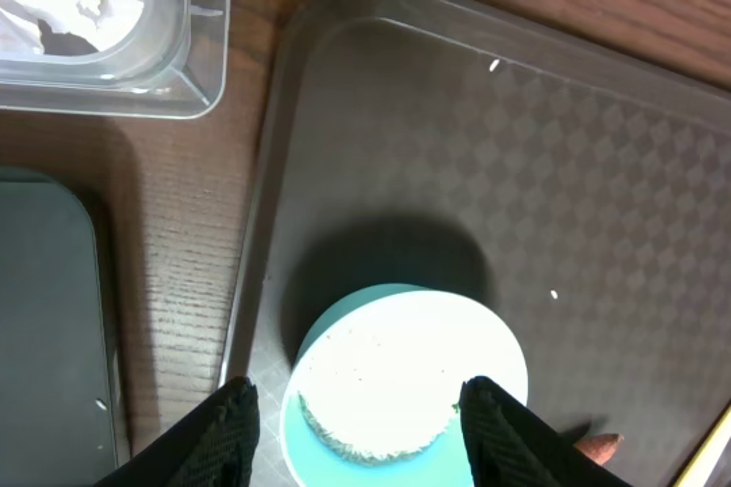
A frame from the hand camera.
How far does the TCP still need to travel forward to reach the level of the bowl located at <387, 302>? about 10.6 centimetres
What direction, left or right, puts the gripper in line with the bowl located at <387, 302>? right
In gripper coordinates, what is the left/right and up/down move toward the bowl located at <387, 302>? 1.6 centimetres to the right, then 4.5 centimetres down
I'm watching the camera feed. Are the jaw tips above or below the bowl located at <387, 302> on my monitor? below
